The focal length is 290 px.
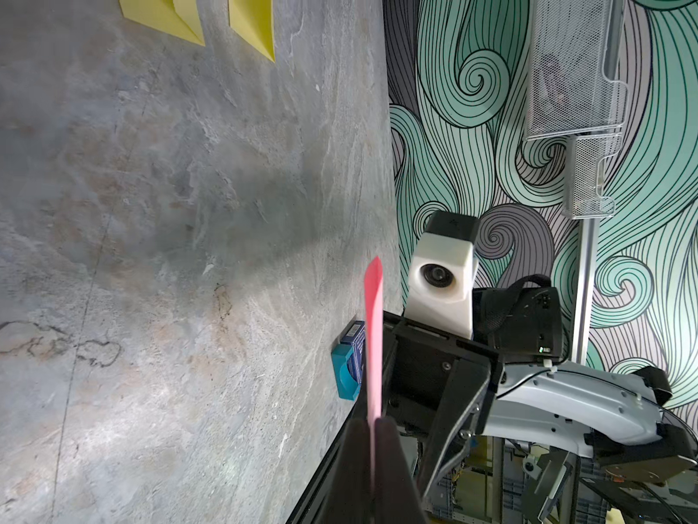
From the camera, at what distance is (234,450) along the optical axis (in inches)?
10.68

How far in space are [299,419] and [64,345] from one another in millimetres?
253

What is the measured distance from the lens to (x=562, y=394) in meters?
0.309

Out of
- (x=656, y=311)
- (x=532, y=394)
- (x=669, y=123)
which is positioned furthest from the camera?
(x=656, y=311)

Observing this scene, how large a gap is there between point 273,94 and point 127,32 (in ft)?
0.452

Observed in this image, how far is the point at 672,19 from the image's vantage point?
47.9 centimetres

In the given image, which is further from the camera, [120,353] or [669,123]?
[669,123]

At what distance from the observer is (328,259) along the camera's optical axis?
42.2cm

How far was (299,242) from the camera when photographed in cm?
35.9

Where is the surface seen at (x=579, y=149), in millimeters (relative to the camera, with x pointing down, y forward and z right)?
(-194, 511, 425)

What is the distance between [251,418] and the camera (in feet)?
0.952

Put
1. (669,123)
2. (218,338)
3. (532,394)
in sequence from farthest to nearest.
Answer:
1. (669,123)
2. (532,394)
3. (218,338)

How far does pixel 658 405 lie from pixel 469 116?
1.919ft

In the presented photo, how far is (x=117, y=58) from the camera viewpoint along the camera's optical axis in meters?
0.194

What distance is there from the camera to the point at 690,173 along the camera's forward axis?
51.3 centimetres

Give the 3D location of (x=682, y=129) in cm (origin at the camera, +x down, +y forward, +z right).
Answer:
(-23.3, 50.5, 62.5)

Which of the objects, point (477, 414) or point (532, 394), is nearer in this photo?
point (477, 414)

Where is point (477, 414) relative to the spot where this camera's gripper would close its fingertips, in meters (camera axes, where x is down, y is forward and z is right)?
(0.047, 0.103, 0.082)

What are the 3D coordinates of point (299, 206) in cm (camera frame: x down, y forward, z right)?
(-6.2, 35.9, -5.8)

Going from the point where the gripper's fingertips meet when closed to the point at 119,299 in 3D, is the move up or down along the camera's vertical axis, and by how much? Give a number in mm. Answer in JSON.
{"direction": "up", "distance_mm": 30}

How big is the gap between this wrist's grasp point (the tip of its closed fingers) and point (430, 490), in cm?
9.9

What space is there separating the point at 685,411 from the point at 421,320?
852 mm

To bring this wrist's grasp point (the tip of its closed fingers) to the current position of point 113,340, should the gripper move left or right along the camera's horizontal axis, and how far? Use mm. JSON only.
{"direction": "left", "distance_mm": 151}

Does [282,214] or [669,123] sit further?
[669,123]

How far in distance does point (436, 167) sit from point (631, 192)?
40.2cm

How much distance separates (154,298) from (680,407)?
102.0 centimetres

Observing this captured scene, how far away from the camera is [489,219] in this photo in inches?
27.20
